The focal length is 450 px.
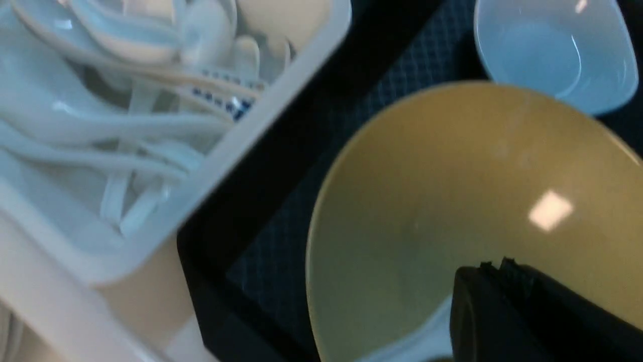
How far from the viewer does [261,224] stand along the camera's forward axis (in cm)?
32.9

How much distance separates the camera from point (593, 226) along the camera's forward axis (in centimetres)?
29.1

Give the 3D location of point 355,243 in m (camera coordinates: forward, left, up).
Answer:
(0.279, -0.020, -0.035)

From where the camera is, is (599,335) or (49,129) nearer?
(599,335)

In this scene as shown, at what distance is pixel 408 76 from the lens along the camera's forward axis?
1.233ft

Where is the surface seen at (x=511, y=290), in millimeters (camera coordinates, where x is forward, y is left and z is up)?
(101, -42, -23)

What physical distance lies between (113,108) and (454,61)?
270 millimetres

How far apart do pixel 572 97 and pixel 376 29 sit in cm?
16.6

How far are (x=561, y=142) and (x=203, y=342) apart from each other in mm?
267

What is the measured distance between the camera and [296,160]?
13.64 inches

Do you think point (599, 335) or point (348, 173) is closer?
point (599, 335)

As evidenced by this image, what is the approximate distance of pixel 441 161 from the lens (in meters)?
0.309

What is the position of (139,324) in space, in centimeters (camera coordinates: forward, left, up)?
(30.6, 12.3, -9.3)

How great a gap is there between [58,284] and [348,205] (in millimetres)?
155

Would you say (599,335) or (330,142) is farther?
(330,142)

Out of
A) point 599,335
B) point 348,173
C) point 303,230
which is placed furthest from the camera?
point 303,230

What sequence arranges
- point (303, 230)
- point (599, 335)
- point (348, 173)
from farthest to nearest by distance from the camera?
1. point (303, 230)
2. point (348, 173)
3. point (599, 335)

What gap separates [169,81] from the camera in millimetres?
316

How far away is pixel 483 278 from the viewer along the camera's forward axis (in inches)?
4.14

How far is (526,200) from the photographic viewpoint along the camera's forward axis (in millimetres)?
314

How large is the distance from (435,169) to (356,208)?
7.0 cm

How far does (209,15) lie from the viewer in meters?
0.330

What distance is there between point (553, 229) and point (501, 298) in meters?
0.241
